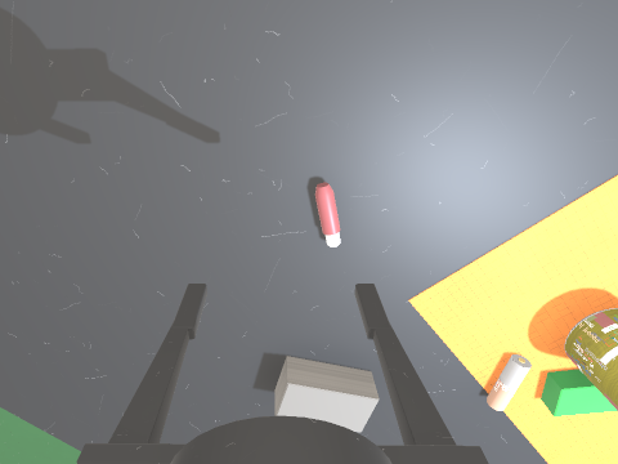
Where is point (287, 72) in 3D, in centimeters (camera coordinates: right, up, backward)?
(-1.6, 11.2, -26.0)

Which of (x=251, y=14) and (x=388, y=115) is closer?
(x=251, y=14)

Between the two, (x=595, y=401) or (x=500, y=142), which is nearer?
(x=500, y=142)

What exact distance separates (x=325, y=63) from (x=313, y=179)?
8.5cm

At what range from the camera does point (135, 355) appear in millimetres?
370

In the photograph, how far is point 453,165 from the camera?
30.2 centimetres

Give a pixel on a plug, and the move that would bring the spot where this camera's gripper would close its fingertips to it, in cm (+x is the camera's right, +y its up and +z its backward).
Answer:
[328,214], offset (3.0, 4.3, -11.1)

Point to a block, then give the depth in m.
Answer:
[326, 393], 0.360 m

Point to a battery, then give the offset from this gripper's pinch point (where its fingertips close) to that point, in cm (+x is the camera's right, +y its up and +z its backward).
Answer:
[509, 382], offset (21.7, -12.4, -21.1)

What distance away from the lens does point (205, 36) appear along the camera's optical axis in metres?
0.245

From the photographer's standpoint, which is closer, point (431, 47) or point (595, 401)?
point (431, 47)

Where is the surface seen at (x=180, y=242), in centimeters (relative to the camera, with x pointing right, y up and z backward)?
(-11.3, -1.0, -31.5)

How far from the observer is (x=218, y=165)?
0.286 metres

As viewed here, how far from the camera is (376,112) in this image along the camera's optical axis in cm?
27.8

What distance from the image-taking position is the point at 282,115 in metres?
0.273

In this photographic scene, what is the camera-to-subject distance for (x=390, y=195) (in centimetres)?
30.9

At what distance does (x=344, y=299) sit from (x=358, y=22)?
0.753ft

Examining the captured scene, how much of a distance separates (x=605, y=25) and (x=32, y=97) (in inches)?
15.74

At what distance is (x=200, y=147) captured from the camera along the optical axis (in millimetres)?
278

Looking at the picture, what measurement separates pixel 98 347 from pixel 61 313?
0.051 metres
